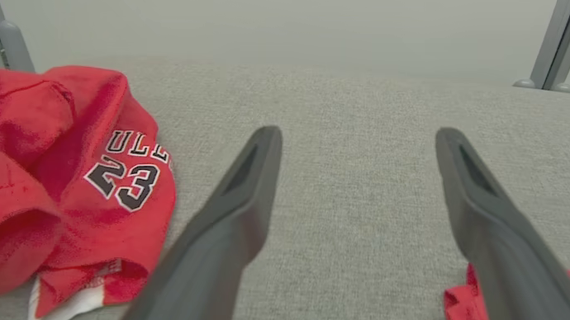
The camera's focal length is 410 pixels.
What depth would a depth sensor at the camera report for pixel x=400, y=87? [mm] 381 millimetres
how far away is pixel x=132, y=193 from pixel x=259, y=53
[mm] 533 millimetres
the camera and pixel x=203, y=133 more than 180 millimetres apart? Yes or no? yes
